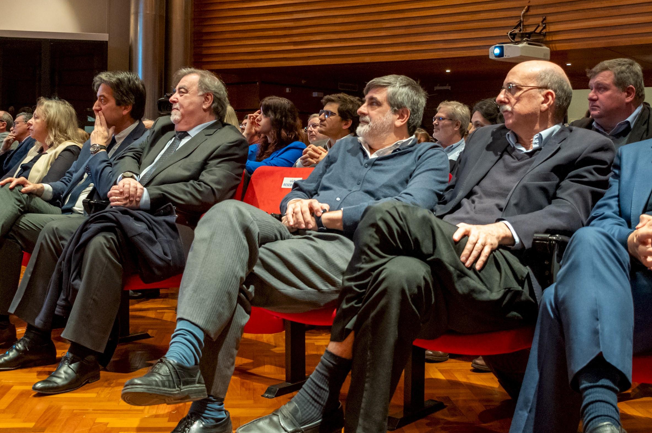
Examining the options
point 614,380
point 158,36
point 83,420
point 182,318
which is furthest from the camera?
point 158,36

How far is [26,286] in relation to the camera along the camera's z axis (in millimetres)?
2782

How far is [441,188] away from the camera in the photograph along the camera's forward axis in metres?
2.33

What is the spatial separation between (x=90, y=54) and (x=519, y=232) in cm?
776

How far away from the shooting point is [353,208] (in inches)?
83.5

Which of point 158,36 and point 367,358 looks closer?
point 367,358

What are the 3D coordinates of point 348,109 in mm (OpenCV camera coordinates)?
(125, -592, 3891)

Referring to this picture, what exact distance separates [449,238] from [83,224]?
4.68 ft

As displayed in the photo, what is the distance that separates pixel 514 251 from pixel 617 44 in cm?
569

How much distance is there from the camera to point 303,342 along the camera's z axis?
2559 millimetres

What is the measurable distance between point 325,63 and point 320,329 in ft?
17.6

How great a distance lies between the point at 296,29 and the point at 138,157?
19.1 feet

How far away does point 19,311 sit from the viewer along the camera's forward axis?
9.19 ft

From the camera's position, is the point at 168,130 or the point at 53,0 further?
the point at 53,0

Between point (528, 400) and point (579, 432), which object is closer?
point (528, 400)

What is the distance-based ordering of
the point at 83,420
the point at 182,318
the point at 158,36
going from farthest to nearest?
the point at 158,36, the point at 83,420, the point at 182,318

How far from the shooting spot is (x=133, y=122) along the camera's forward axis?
3.37 metres

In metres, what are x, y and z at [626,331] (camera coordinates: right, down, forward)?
(0.63, 0.24, 1.51)

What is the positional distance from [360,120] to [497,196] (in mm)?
626

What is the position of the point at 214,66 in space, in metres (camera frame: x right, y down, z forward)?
(-1.44, -1.93, 9.05)

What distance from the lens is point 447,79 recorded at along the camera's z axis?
32.2 feet

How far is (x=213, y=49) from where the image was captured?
9.02 m

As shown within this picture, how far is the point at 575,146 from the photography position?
2.09 meters
